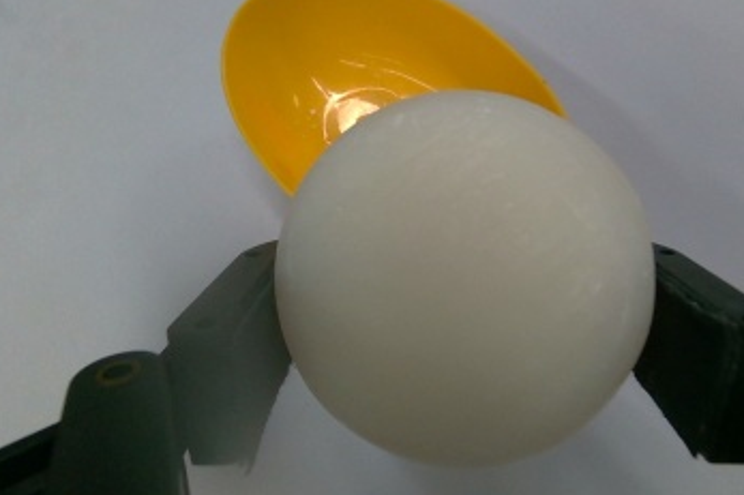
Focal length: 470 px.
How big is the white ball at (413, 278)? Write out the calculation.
Actual size ~ 6.2 cm
Edge pixels: (277, 278), (652, 278)
Apparent size = 652 - 277 = 375 px
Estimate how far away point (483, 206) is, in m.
0.069
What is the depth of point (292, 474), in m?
0.171
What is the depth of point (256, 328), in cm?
7.5
